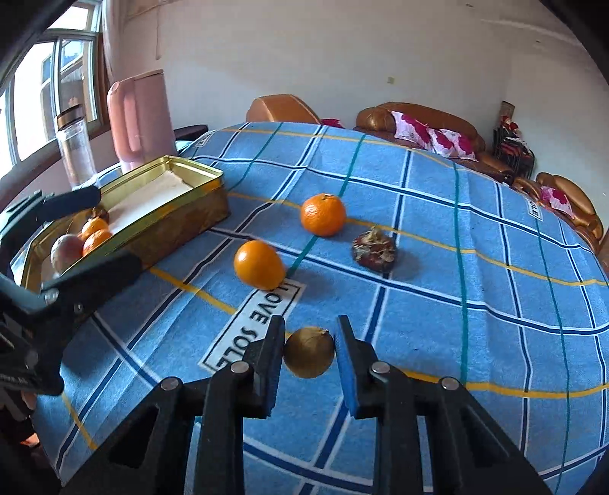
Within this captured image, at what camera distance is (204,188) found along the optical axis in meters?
0.22

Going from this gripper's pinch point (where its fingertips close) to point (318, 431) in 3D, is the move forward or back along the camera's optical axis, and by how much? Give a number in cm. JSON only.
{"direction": "back", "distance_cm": 2.2}

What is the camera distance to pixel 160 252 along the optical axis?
0.20 m

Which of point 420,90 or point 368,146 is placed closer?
point 368,146

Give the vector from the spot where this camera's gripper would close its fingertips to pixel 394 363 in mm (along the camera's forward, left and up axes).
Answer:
(10, -57, -31)

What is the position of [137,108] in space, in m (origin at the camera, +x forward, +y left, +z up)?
(0.272, 0.310, 0.281)

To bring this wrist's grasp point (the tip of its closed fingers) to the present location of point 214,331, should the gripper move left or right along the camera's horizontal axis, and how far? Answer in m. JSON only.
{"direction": "left", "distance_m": 0.067}

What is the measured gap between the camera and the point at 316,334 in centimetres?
11.4

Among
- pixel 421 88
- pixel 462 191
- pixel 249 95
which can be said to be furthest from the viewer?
pixel 421 88

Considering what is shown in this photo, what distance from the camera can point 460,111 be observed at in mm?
2272

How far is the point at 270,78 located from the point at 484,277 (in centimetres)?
251.7

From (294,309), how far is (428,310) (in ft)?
0.36

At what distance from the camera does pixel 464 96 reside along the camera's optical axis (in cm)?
210.2

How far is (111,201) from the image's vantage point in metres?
0.27

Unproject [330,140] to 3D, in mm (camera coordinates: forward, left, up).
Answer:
(337, -37, 194)

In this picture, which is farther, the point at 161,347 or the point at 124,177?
the point at 124,177

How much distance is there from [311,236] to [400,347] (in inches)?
5.47

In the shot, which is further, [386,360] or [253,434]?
[386,360]

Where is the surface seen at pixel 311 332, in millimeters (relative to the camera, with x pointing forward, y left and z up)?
(114, -2, -35)

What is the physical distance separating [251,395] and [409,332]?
5.11 inches

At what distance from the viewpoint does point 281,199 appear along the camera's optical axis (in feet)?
0.93

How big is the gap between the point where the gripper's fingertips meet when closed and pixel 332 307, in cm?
4.7

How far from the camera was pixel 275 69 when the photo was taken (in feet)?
5.67

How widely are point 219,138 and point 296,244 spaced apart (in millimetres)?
318

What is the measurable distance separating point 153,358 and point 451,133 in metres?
3.09

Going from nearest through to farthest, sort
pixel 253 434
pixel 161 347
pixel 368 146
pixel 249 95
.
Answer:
pixel 253 434 → pixel 161 347 → pixel 368 146 → pixel 249 95

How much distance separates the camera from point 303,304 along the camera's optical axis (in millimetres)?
175
